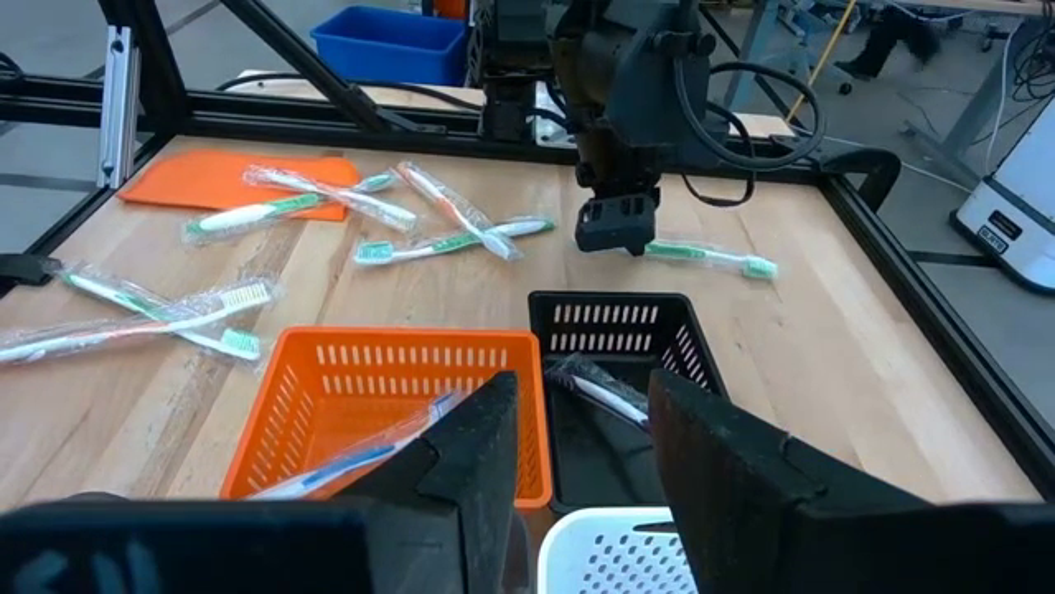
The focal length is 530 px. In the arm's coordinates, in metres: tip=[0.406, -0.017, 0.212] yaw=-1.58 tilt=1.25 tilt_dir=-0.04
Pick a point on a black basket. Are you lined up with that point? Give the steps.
Black basket: at (618, 322)
Spot straight below the gripper: below the image
Offset right in the image ~ 0.064 m
Offset up in the image ~ 0.208 m
Image right, in the arm's axes = (cos(yaw), sin(yaw)) = (cos(-1.58), sin(-1.58)) = (-0.009, -1.000)
Image up, in the arm's axes = (-sin(yaw), cos(yaw)) = (1.000, -0.009)
Move = offset right * image right + offset up * image up = 0.064 * (-0.009, -1.000) + 0.208 * (1.000, -0.009) = (0.207, -0.066) m
Goal = tip + move = (0.406, -0.017) + (0.207, -0.066) = (0.613, -0.083) m
Length of the move = sqrt(0.207**2 + (-0.066)**2) = 0.217 m
Lined up (within 0.02 m)? 0.217 >= 0.02, so no
